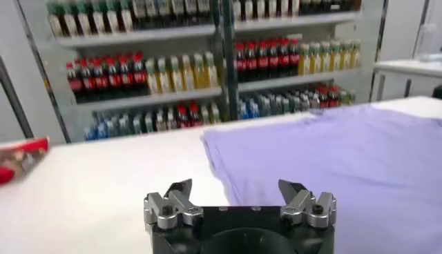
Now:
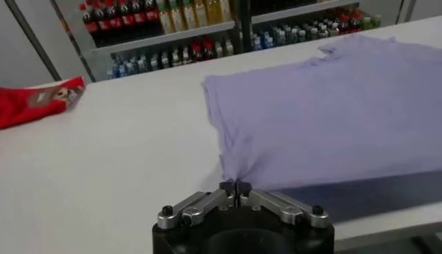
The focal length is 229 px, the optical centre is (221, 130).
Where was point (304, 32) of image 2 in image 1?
[287, 101]
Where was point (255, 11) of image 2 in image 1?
[241, 80]
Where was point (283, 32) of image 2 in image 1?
[268, 100]
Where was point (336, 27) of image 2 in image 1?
[317, 98]
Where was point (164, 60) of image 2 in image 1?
[148, 121]
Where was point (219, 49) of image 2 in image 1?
[205, 113]
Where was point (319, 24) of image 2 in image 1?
[301, 94]
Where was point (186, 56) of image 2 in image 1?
[170, 118]
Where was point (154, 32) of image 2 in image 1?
[140, 93]
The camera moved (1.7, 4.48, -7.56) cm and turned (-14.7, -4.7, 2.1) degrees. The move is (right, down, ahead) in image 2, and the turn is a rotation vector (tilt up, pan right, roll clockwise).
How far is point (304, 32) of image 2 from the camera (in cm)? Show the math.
Match in image 1: (287, 101)
Lens distortion: small
Without the rotation = (287, 101) rotated by (14.7, 4.7, -2.1) degrees = (311, 33)
Shift in x = 311 - 304 = 7 px, too small to triangulate
Depth by eye ≈ 146.9 cm
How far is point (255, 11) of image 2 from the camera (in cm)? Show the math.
Match in image 1: (241, 80)
Lens distortion: small
Without the rotation = (241, 80) rotated by (14.7, 4.7, -2.1) degrees = (260, 11)
Shift in x = 260 - 255 = 5 px, too small to triangulate
Depth by eye ≈ 137.6 cm
